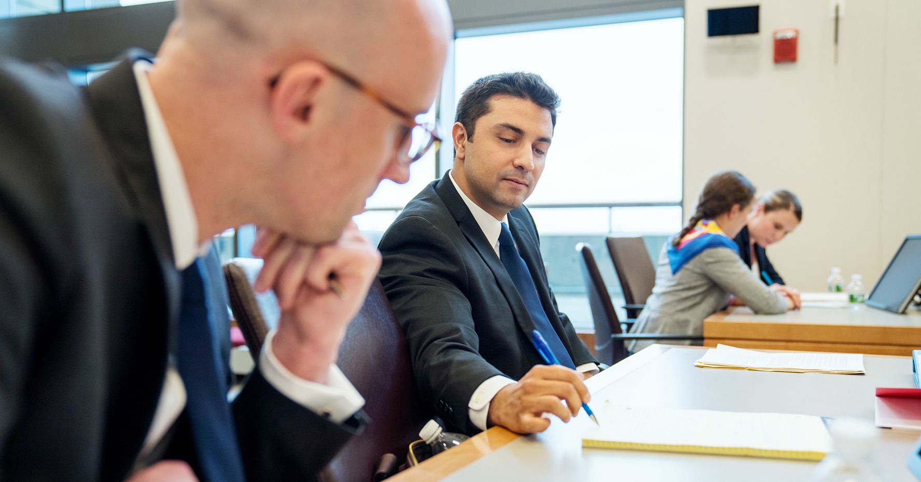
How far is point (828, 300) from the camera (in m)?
3.631
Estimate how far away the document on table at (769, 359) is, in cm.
162.6
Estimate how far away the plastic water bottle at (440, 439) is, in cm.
118.7
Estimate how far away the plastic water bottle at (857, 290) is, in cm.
359.4
